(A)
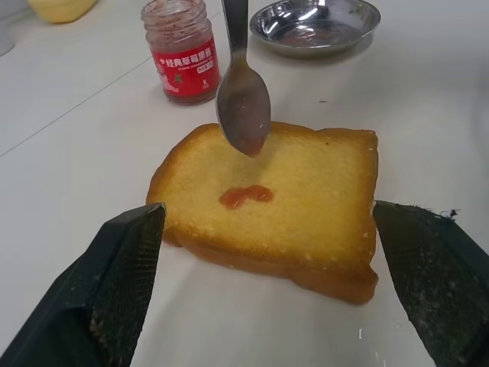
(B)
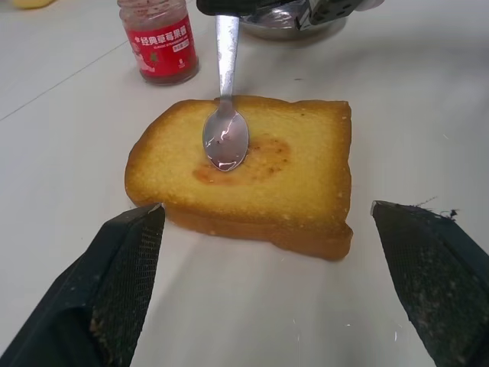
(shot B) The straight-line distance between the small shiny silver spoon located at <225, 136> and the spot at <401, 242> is 0.116 m.
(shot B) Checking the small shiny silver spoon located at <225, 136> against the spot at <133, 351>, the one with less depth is the spot at <133, 351>.
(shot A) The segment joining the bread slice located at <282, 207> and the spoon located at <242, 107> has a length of 0.058 m.
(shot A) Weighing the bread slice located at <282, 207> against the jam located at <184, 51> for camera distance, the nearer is the bread slice.
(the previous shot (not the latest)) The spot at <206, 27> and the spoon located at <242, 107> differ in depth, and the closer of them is the spoon located at <242, 107>.
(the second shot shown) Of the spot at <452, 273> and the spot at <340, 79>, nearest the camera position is the spot at <452, 273>.
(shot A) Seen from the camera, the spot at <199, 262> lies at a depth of 0.182 m.
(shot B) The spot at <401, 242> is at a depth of 0.086 m.
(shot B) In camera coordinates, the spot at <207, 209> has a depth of 0.161 m.
